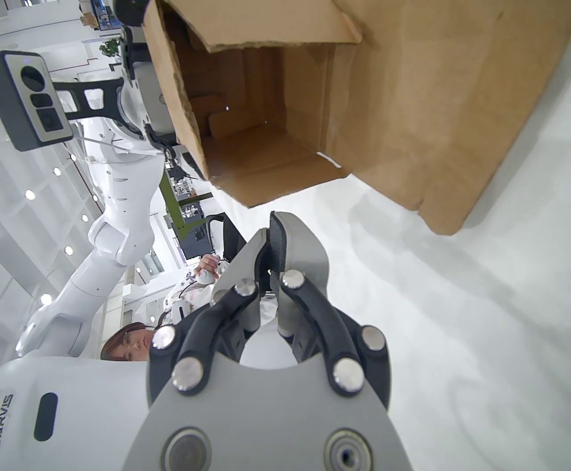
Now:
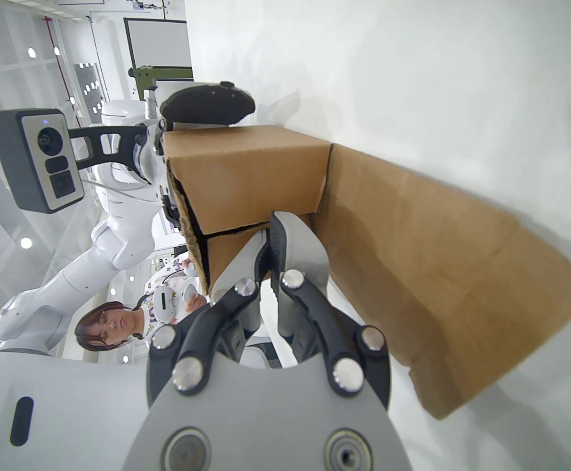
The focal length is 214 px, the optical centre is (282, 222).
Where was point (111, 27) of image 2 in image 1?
hidden
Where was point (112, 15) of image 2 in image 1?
[98, 73]
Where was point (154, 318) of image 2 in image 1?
hidden
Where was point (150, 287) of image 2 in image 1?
[167, 304]
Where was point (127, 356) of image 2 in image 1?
hidden
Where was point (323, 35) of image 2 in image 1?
out of view
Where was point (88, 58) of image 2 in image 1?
hidden
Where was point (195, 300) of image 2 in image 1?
hidden
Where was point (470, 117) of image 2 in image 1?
out of view
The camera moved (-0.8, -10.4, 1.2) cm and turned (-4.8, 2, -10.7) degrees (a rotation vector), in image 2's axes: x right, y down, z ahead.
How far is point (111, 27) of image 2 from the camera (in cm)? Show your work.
Same point in image 1: hidden, so can't triangulate
Estimated depth ≈ 408.6 cm
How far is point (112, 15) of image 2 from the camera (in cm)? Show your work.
Same point in image 1: (98, 73)
Lens distortion: too large to triangulate
Estimated depth ≈ 395.4 cm
